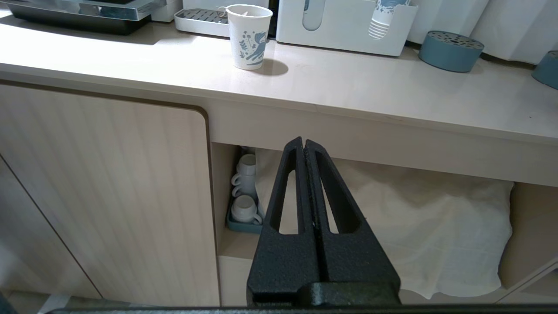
The point at (366,185) is at a depth of 73.1 centimeters.
Straight-line distance, the point at (219,130) to the point at (71,96): 23.4 centimeters.
The point at (164,232) sits 67.5 centimeters from the camera.
The distance from the camera to the point at (49,295) comes out to 100.2 centimeters.
The real-world distance between the point at (164,232) and the point at (160,293) is approximately 36.8 centimeters.
The estimated distance from the point at (49,295) to the point at (366,185) is 115.1 centimeters.
The estimated depth of the point at (160,293) from the camera is 91.2 centimeters.
